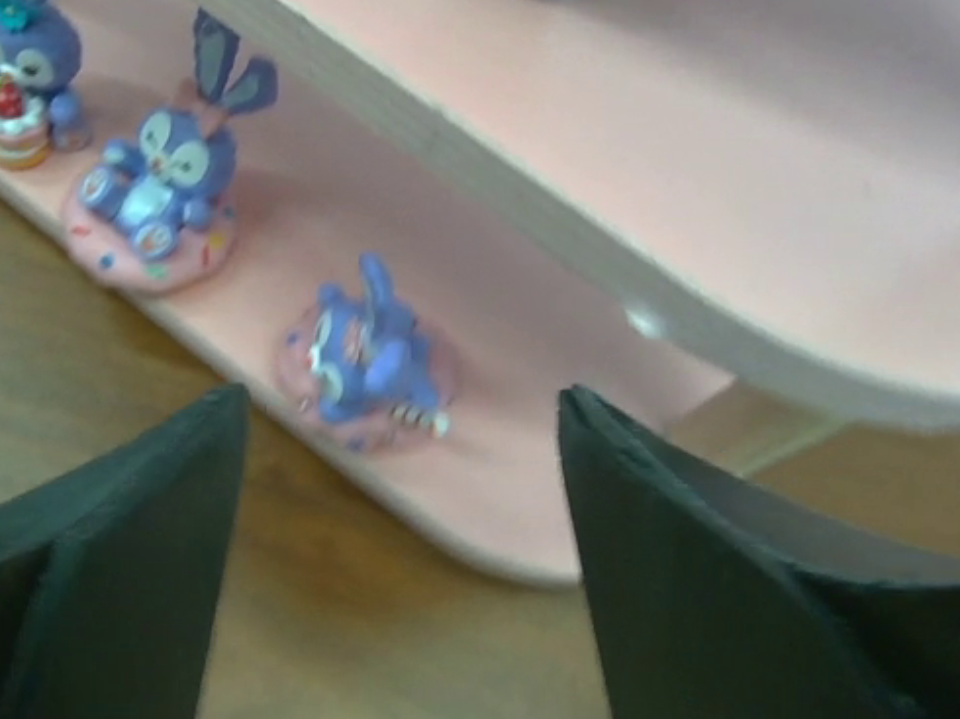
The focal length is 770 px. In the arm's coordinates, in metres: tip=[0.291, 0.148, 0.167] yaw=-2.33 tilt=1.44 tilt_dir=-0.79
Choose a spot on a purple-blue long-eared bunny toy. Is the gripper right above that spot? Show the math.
Purple-blue long-eared bunny toy: at (26, 42)
Where the gripper would land: (318, 578)
Offset right in the image ≈ -0.120 m
Offset up in the image ≈ 0.155 m
Image right, in the arm's axes = (cos(yaw), sin(yaw)) = (cos(-2.33), sin(-2.33)) = (-0.688, -0.725)
Image up, in the arm's axes = (-sin(yaw), cos(yaw)) = (0.725, -0.688)
Move = offset right × image right + offset up × image up = -0.120 × (-0.688, -0.725) + 0.155 × (0.725, -0.688) = (0.195, -0.020) m
Goal = tip + move = (0.291, 0.148) + (0.195, -0.020) = (0.486, 0.128) m
Distance to move = √(0.195² + (-0.020)²) = 0.196 m
Lined up (within 0.02 m)? 0.196 ≥ 0.02, so no
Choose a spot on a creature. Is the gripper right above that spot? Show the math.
Creature: at (157, 187)
Where the gripper would land: (318, 578)
Offset right in the image ≈ -0.071 m
Offset up in the image ≈ 0.117 m
Image right, in the arm's axes = (cos(yaw), sin(yaw)) = (cos(-2.33), sin(-2.33)) = (-0.688, -0.725)
Image up, in the arm's axes = (-sin(yaw), cos(yaw)) = (0.725, -0.688)
Move = offset right × image right + offset up × image up = -0.071 × (-0.688, -0.725) + 0.117 × (0.725, -0.688) = (0.134, -0.029) m
Goal = tip + move = (0.291, 0.148) + (0.134, -0.029) = (0.425, 0.119) m
Distance to move = √(0.134² + (-0.029)²) = 0.137 m
Lined up (within 0.02 m)? 0.137 ≥ 0.02, so no
